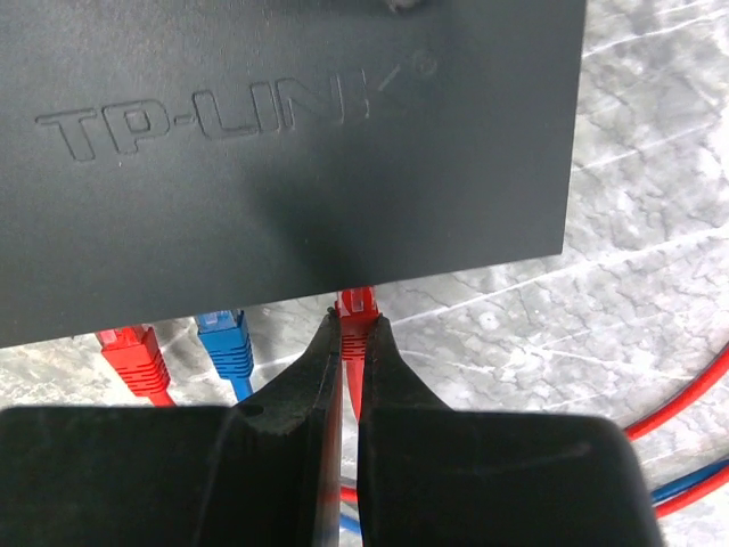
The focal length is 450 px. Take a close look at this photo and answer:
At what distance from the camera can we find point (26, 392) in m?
0.164

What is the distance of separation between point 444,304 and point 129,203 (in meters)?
0.108

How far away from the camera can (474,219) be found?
0.374ft

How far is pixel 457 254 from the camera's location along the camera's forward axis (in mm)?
119

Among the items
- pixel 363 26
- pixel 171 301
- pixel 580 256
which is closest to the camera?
pixel 363 26

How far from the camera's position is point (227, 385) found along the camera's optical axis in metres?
0.174

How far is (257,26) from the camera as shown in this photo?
8.7 centimetres

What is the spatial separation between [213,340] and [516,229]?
9.5 cm

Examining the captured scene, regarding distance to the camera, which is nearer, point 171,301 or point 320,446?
point 320,446

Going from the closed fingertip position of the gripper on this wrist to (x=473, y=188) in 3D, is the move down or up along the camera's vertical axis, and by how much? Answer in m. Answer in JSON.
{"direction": "up", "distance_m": 0.039}

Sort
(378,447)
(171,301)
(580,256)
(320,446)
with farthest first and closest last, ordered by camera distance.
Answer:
1. (580,256)
2. (171,301)
3. (320,446)
4. (378,447)

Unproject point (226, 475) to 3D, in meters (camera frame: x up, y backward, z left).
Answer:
(-0.016, -0.036, 0.012)

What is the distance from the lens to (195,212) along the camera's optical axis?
0.104 m

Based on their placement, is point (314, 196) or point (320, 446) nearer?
point (320, 446)

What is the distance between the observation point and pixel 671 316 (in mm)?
184

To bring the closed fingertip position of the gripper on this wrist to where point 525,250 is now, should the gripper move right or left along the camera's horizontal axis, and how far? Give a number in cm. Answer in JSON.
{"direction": "right", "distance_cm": 4.7}

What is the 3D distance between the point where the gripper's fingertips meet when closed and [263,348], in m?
0.040

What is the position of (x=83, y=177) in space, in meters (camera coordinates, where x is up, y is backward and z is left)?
(0.021, -0.097, 0.063)

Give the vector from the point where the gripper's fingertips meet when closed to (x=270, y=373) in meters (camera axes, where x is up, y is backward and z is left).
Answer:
(-0.021, -0.024, 0.034)

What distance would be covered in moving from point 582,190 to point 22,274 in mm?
162

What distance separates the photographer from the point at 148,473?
0.102 feet

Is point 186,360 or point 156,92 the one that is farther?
point 186,360

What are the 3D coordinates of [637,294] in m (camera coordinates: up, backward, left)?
(-0.009, -0.175, -0.104)

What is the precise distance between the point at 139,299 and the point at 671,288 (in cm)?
18.9

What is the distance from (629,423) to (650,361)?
4.2 centimetres

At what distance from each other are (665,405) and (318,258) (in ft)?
0.651

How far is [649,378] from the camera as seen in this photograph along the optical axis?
0.669ft
